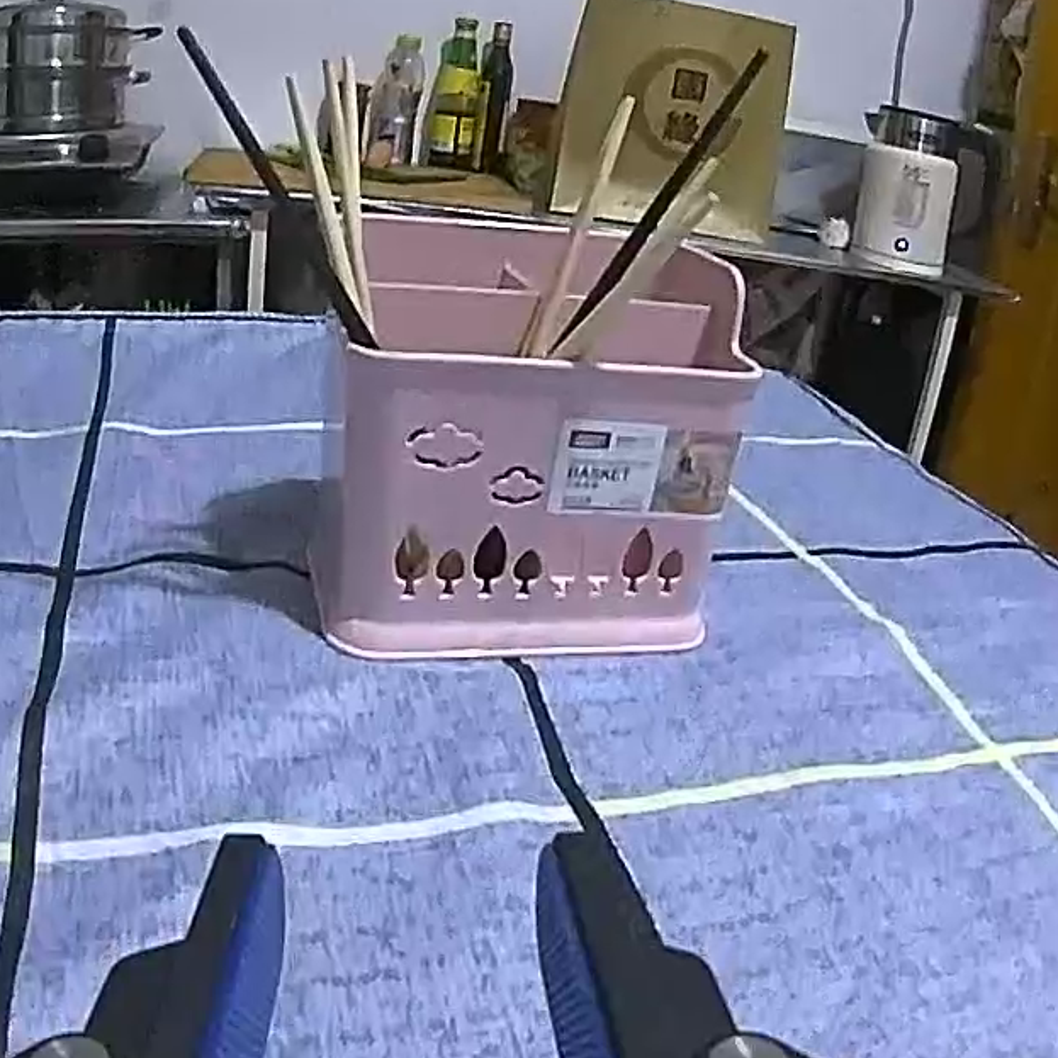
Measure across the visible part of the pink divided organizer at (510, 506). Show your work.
Actual span ~ 14.3 cm
Edge pixels: (329, 427), (731, 473)
Apparent span = sqrt((731 - 329)**2 + (473 - 427)**2) = 405 px
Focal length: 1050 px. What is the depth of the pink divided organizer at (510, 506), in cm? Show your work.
Depth = focal length * actual span / apparent span = 1050 * 14.3 / 405 = 37.1 cm
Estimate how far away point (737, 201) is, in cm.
128.8
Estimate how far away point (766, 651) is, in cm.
38.9
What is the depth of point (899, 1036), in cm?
23.1
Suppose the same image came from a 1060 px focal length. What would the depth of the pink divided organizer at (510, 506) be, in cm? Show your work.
Depth = focal length * actual span / apparent span = 1060 * 14.3 / 405 = 37.4 cm
